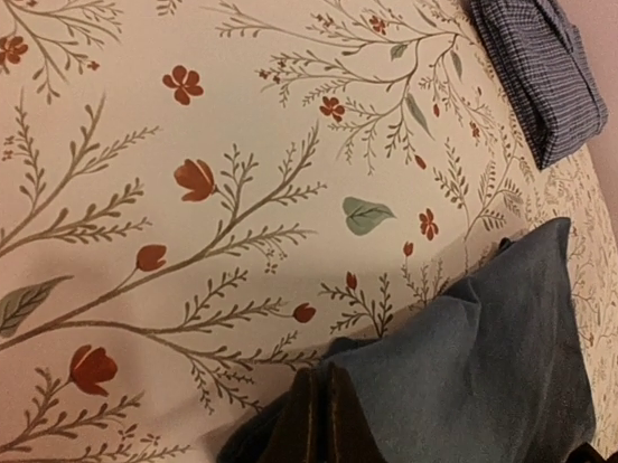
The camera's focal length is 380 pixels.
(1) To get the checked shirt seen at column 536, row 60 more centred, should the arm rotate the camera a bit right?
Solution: Yes.
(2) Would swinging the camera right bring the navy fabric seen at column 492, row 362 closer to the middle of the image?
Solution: Yes.
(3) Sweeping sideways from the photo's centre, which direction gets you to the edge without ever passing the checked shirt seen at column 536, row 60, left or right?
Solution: Left.
